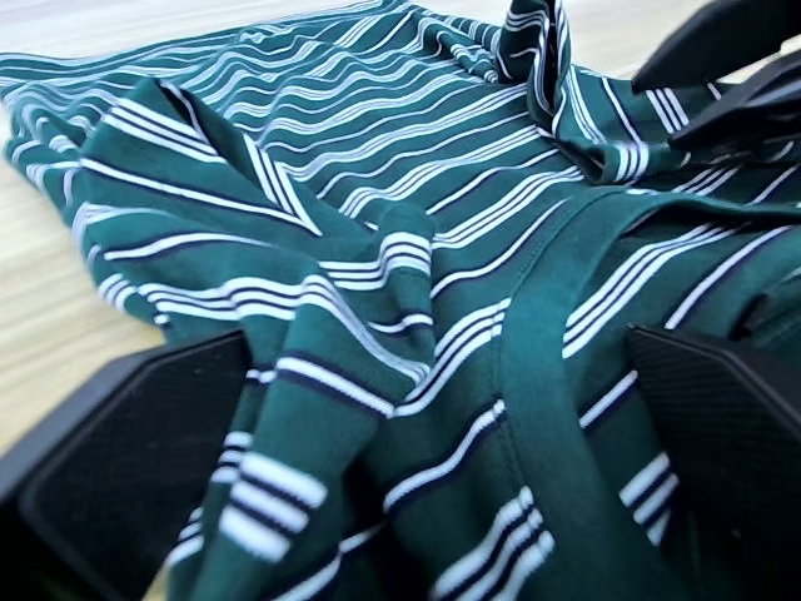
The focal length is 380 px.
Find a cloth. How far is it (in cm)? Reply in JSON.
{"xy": [432, 213], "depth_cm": 15.2}
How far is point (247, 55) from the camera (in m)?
0.246
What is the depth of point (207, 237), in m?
0.104
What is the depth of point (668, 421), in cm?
7.1
